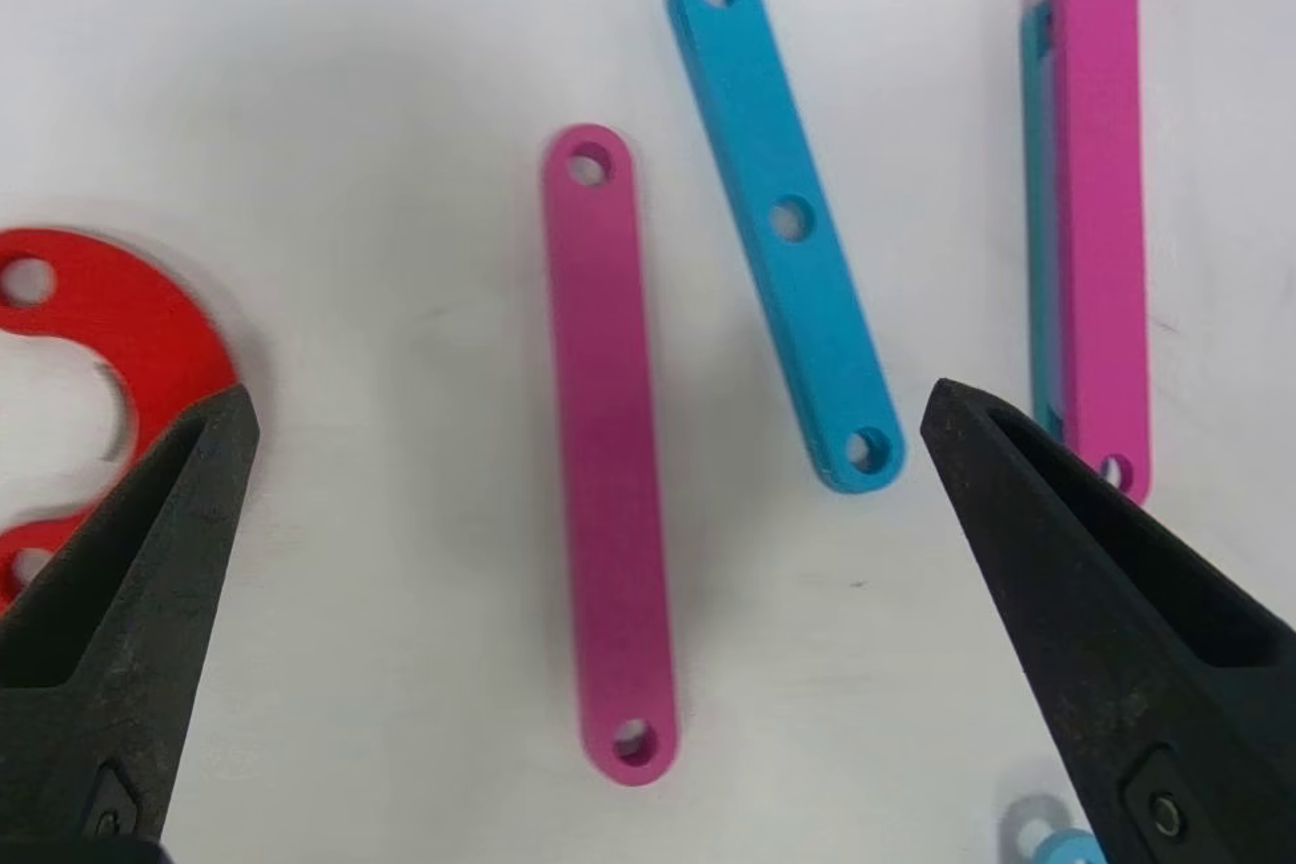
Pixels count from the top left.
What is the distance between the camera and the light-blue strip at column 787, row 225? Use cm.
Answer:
I'd say 18.1 centimetres.
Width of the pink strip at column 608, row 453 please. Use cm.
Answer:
Best guess: 1.9 centimetres.
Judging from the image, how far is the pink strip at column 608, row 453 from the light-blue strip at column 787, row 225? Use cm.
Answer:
Somewhere around 6.4 centimetres.
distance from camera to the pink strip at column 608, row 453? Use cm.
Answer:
Estimated at 16.6 centimetres.
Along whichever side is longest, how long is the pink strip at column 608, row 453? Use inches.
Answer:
It measures roughly 5.1 inches.
